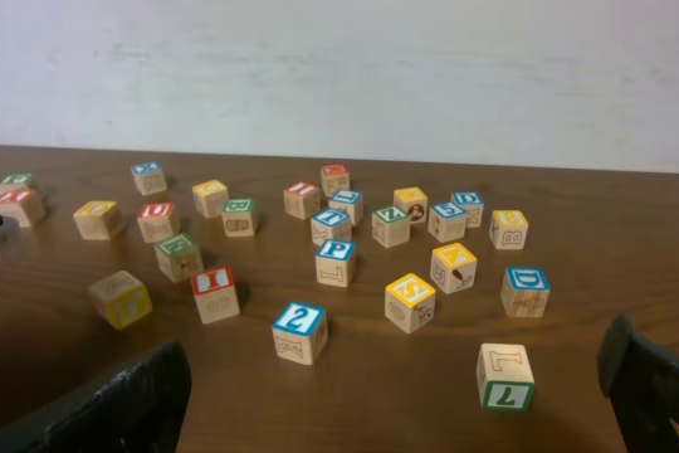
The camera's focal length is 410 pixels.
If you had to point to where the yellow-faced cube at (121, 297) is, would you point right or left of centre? left
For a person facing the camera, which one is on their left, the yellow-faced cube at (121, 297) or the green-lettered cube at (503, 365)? the green-lettered cube
